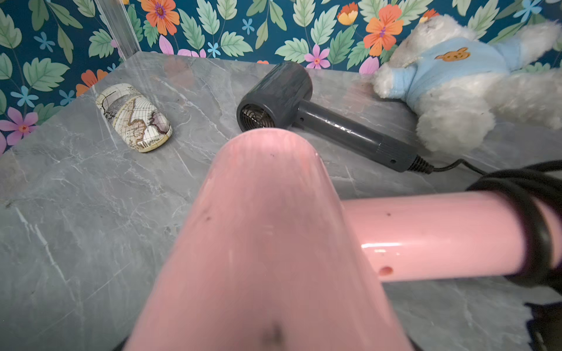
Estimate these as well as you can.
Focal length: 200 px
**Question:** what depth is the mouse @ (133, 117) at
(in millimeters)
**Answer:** 268

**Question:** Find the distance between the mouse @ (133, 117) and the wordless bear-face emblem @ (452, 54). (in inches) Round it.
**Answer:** 19

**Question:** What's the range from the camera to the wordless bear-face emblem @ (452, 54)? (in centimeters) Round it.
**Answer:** 30

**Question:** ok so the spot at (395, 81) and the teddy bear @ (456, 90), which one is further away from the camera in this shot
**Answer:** spot at (395, 81)

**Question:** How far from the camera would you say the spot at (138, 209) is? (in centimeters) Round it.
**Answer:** 22

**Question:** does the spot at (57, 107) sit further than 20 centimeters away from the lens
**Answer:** Yes.

